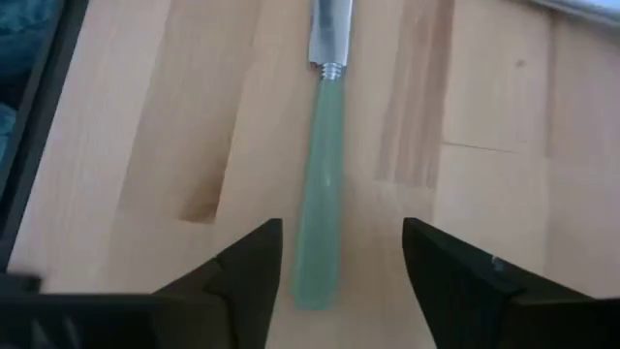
Distance from the fingertips to the green-handled knife @ (321, 223): 2.3 cm.
